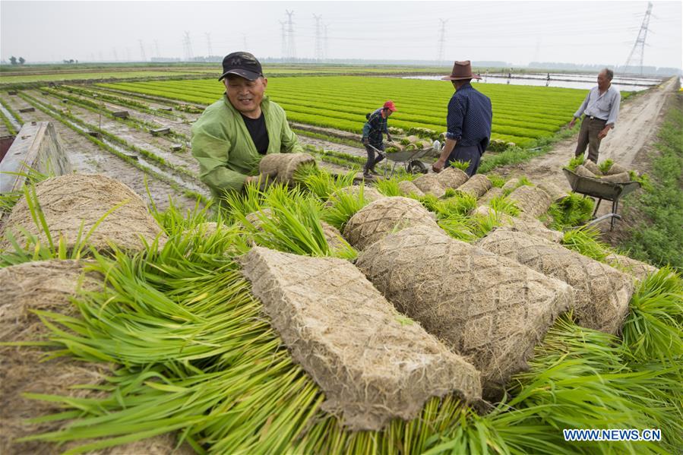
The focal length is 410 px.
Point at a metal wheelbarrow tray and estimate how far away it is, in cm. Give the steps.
Location: (601, 191)
Edges: (564, 175), (618, 199)
Size in the image = √((618 - 564)² + (199 - 175)²) = 59 px
Physical size ≈ 55.8 cm
Distance = focal length × physical size / size in the image = 410 × 55.8 / 59 = 387.8 cm
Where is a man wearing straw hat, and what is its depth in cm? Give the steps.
Location: (465, 121)
Edges: (465, 171), (468, 60)
Size in the image = √((468 - 465)² + (171 - 60)²) = 111 px
Physical size ≈ 104.4 cm
Distance = focal length × physical size / size in the image = 410 × 104.4 / 111 = 385.6 cm
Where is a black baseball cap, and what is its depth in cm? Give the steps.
Location: (241, 66)
Edges: (222, 64), (262, 70)
Size in the image = √((262 - 222)² + (70 - 64)²) = 40 px
Physical size ≈ 23.2 cm
Distance = focal length × physical size / size in the image = 410 × 23.2 / 40 = 237.8 cm
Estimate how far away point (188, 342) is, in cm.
134.7
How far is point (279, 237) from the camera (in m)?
1.84
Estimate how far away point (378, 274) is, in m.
1.74
